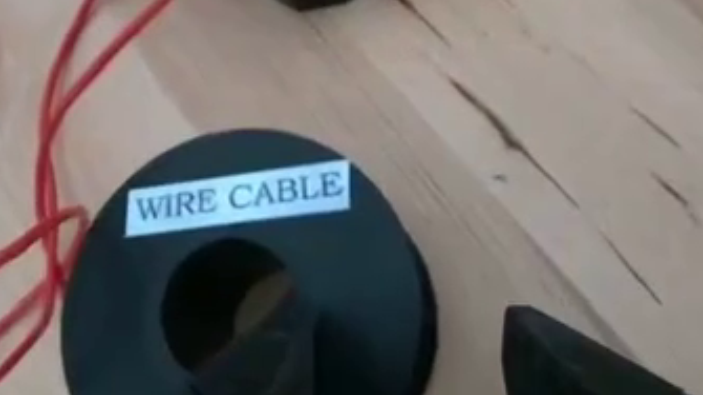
<question>how far to the black spool from the fingertips</question>
<answer>~0.046 m</answer>
